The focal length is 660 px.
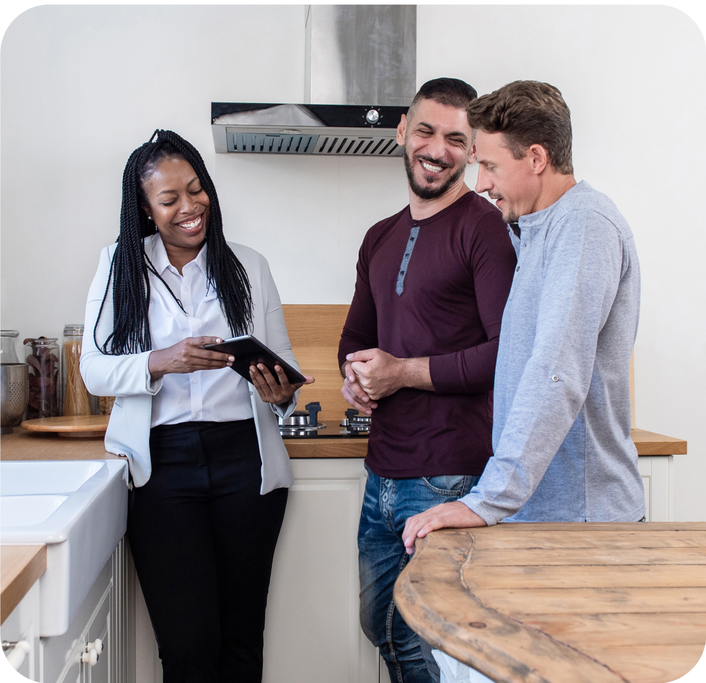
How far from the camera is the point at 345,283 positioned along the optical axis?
7.77 ft

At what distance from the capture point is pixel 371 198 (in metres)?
2.37

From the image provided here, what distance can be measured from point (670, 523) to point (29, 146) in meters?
2.15

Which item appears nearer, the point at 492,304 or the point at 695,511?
the point at 492,304

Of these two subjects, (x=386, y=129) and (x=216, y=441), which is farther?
(x=386, y=129)

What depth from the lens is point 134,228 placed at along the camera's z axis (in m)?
1.58

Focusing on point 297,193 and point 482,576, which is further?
point 297,193

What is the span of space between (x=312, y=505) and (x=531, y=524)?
0.93m

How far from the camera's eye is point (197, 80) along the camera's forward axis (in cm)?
226

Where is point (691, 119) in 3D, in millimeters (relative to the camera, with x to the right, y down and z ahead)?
(1249, -820, 2439)

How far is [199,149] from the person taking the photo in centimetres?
226

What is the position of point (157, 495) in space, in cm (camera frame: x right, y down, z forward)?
(-44, 35, 148)

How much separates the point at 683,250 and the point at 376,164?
1179 mm

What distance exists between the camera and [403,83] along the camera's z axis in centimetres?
213

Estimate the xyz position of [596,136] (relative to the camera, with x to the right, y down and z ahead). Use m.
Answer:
(0.89, -0.76, 2.43)

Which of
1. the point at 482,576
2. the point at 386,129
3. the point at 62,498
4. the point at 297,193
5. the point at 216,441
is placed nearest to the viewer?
the point at 482,576

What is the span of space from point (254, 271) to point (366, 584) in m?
0.81

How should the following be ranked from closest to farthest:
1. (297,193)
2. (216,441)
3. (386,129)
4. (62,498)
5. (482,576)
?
(482,576) → (62,498) → (216,441) → (386,129) → (297,193)

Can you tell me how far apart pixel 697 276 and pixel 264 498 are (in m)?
1.83

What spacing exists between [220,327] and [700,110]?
6.53 ft

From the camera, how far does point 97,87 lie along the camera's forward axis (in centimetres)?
221

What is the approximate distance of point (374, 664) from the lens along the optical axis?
182cm

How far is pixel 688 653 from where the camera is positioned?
0.58 meters
